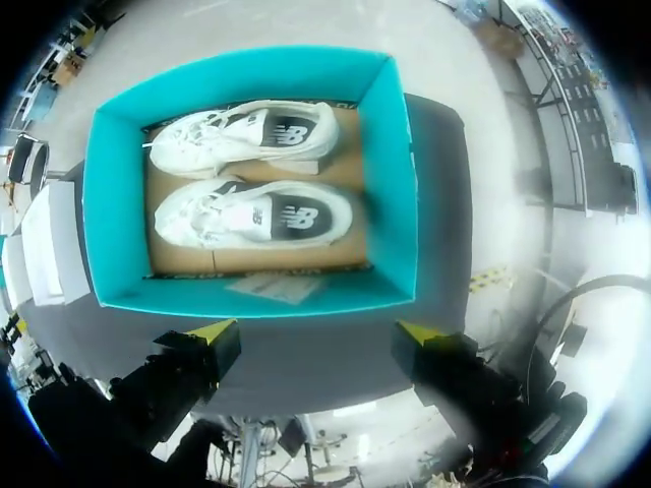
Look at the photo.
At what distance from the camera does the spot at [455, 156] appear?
13.8 in
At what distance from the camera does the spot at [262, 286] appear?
10.4 in
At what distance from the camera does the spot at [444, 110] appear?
13.1 in
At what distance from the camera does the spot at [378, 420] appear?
58.2 in
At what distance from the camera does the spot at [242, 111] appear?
8.3 in
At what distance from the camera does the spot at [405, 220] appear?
8.5 in
